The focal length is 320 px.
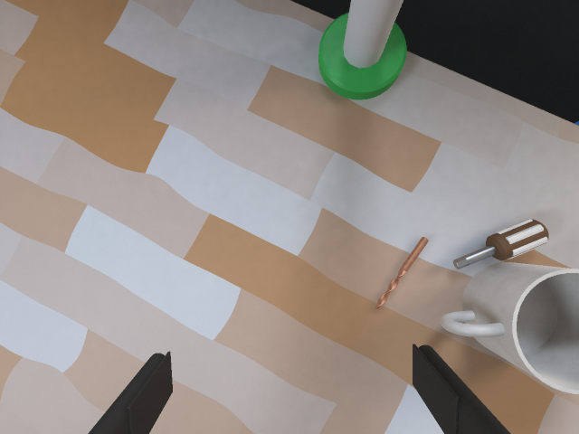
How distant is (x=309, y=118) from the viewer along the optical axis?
0.345 meters

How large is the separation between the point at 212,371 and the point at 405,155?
11.96 inches

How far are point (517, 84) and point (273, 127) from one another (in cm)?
68.4

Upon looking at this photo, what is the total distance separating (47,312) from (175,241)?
0.161 m

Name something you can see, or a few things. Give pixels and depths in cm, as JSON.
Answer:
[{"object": "mug", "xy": [536, 321], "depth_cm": 31.0}, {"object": "screwdriver", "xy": [508, 242], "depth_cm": 29.6}]

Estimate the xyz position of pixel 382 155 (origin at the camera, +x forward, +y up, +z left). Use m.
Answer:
(0.337, 0.066, -0.098)

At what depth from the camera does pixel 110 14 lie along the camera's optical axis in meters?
0.371

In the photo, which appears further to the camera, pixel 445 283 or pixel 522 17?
pixel 522 17

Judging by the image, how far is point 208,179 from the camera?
34.8 cm

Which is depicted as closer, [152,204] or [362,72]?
[362,72]

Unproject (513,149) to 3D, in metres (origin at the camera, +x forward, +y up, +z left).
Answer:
(0.328, 0.069, -0.231)

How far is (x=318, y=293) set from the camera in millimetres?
330

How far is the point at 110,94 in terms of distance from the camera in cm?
36.3

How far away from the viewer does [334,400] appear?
1.053 feet

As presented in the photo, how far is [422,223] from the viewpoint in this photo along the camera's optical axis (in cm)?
32.8

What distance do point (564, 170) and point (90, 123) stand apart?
511 millimetres

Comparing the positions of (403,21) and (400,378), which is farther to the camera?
(403,21)

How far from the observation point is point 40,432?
33.8 centimetres
